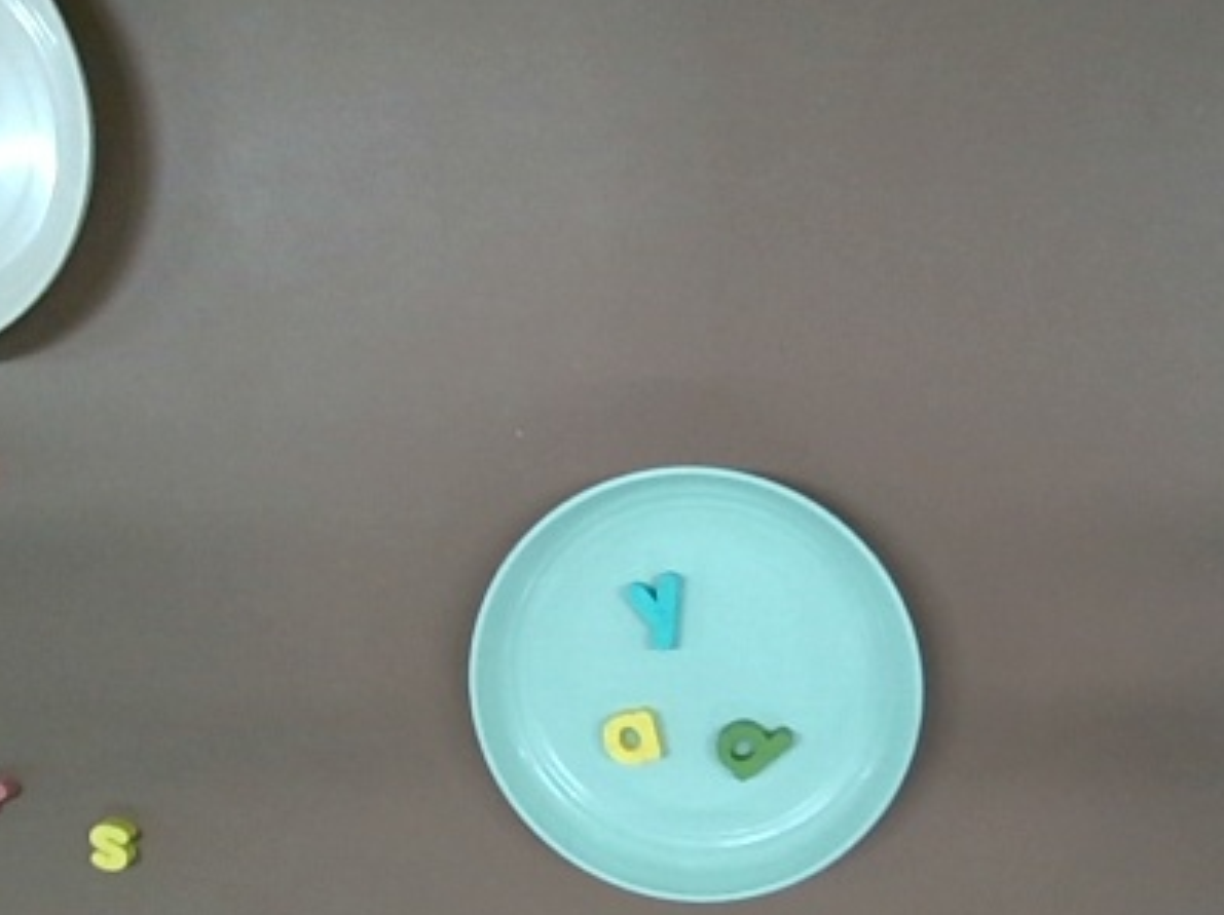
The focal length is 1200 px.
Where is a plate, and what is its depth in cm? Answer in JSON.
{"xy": [692, 651], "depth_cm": 53.9}
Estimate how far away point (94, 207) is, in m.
0.52
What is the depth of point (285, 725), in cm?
57.1
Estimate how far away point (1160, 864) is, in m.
0.55
